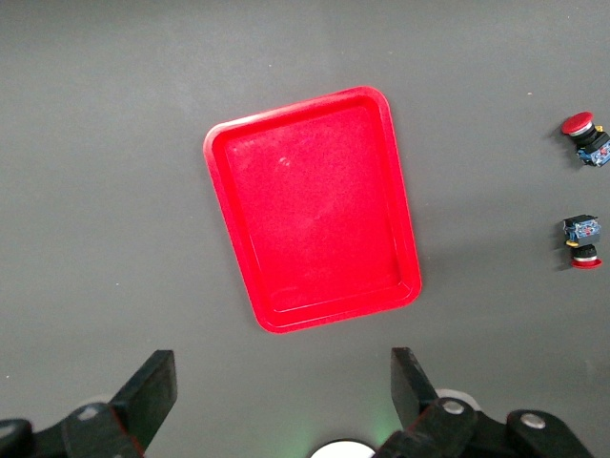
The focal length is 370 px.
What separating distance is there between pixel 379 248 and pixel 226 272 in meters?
0.246

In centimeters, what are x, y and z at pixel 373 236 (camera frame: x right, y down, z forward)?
(10.1, 0.5, 57.4)

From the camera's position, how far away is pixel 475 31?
501 millimetres

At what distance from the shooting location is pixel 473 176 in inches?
21.75

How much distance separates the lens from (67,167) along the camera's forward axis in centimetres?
54.9

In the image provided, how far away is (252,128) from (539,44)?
0.415m

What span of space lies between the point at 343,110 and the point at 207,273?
0.327 meters

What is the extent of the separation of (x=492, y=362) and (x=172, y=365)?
0.635 meters

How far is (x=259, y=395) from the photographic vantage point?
2.144ft

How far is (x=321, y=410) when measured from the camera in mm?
661

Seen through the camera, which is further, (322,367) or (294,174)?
(322,367)

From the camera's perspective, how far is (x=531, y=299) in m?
0.604

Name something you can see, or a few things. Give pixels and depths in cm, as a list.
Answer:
- red tray (315,210): 56.5 cm

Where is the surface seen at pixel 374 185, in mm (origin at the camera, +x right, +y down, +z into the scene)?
(99, -71, 554)

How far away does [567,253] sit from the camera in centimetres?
58.4

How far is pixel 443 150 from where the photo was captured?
0.543 metres

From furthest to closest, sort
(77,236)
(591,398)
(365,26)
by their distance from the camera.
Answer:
(591,398), (77,236), (365,26)
